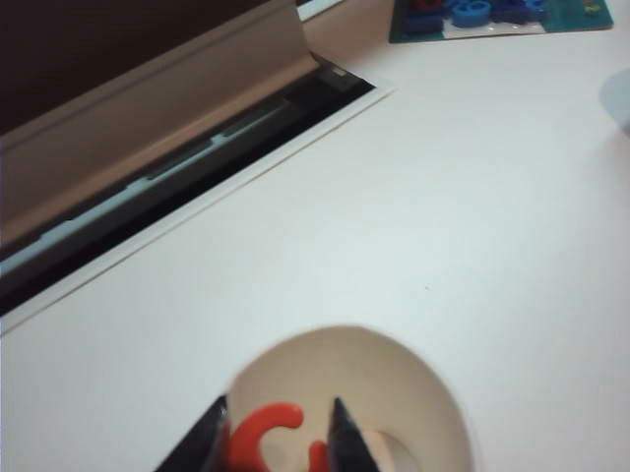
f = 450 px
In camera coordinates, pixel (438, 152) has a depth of 11.9 in.
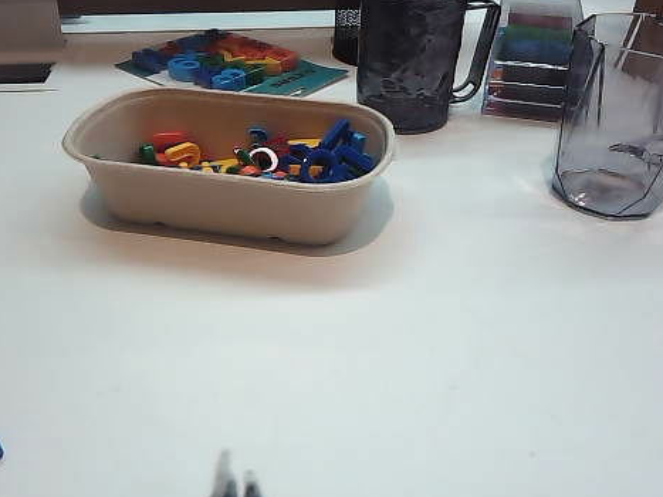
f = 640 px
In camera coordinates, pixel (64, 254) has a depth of 13.8 in.
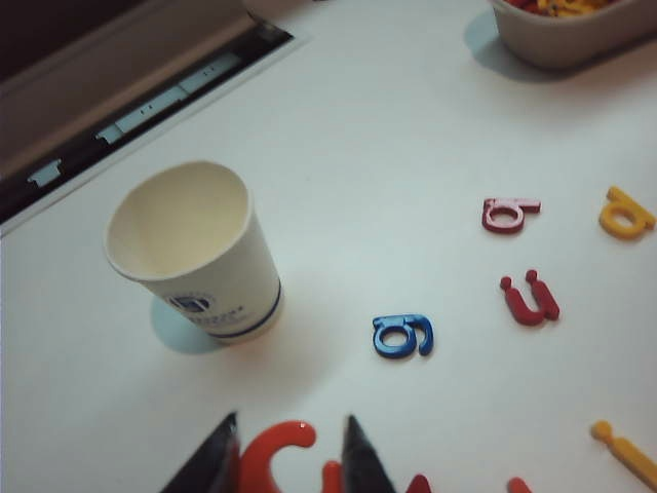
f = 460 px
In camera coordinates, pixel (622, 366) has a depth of 8.7 in.
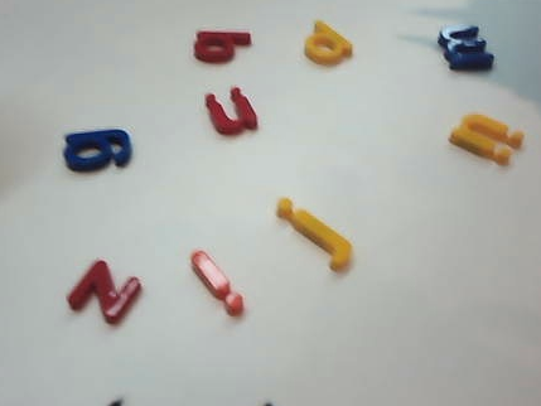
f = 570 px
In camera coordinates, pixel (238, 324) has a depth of 8.7 in.
